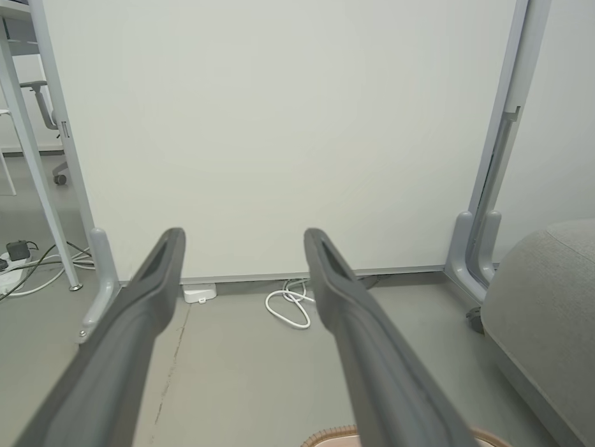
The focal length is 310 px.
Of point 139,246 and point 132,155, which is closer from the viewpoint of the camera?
point 132,155

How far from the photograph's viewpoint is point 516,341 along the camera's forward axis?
1.924 feet

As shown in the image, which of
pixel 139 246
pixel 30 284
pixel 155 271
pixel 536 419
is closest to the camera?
pixel 155 271

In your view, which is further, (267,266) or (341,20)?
(267,266)

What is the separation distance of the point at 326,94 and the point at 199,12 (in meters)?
0.308

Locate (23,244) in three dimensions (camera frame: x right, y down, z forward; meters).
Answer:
(-0.962, 0.076, 0.969)

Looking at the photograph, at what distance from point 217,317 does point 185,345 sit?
11.6cm

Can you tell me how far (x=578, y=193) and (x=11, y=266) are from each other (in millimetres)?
1736

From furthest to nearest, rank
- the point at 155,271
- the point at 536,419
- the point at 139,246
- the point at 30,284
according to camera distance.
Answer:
the point at 30,284 → the point at 139,246 → the point at 536,419 → the point at 155,271

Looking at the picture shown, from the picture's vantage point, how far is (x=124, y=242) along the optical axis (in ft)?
2.516

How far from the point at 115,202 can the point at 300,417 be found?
62.7 cm

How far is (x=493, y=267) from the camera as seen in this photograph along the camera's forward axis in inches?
36.77

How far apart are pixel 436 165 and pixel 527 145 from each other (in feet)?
0.743

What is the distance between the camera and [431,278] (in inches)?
40.01

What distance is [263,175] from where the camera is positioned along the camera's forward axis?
0.747m

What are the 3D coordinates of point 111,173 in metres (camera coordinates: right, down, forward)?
(-0.440, -0.119, 0.686)

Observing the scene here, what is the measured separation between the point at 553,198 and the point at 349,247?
55.7cm

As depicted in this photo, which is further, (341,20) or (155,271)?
(341,20)

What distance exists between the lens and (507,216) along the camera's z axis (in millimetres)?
905

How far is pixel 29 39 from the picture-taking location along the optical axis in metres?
0.741

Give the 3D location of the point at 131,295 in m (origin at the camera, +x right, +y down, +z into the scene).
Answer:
(-0.043, 0.019, 0.076)

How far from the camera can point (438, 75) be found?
2.328 ft

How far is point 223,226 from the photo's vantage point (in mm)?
789
